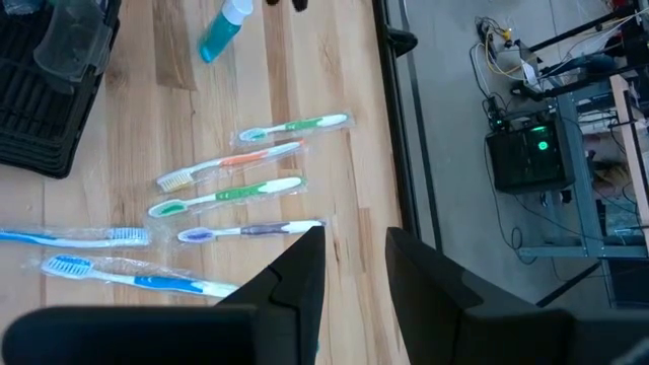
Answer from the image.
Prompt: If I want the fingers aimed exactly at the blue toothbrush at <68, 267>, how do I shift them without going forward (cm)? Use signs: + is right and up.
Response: (-20.9, -9.4)

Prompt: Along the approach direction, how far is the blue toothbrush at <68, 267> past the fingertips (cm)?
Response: 11.8

